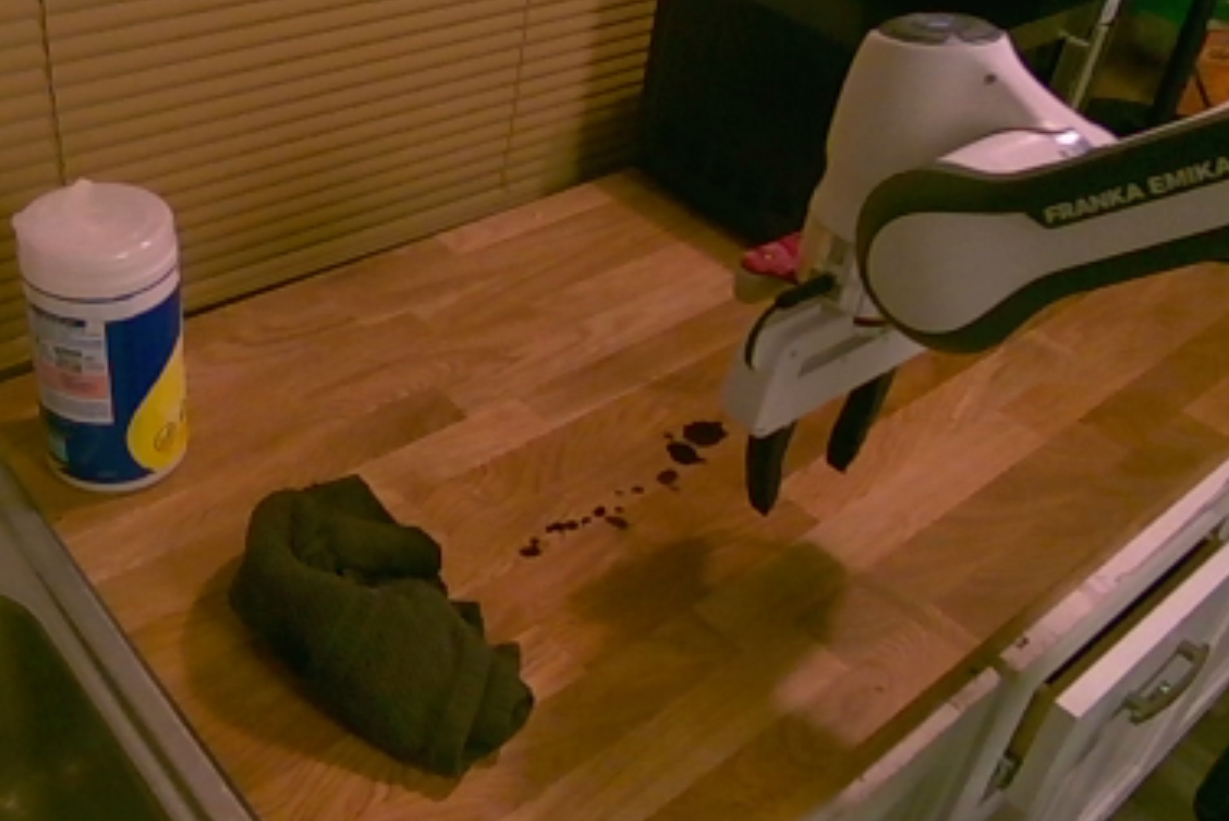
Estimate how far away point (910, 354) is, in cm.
88.7
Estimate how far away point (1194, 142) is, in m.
0.561
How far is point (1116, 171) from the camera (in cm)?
58.4
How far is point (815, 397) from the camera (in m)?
0.832
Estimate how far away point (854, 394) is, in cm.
91.9
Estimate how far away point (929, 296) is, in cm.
64.8
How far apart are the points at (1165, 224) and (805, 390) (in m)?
0.277
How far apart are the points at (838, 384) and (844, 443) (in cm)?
11.3
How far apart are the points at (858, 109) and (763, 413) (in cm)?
19.2
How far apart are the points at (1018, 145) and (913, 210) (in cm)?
8.5
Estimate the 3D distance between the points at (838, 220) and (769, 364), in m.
0.095
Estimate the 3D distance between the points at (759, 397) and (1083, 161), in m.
0.255
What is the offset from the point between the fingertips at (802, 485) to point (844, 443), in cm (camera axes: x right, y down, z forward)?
3.3, -2.9, 1.0
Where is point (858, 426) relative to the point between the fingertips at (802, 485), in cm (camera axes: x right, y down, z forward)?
3.8, -4.2, -0.5
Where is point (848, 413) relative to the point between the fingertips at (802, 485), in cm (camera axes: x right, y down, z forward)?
3.2, -5.1, -0.1
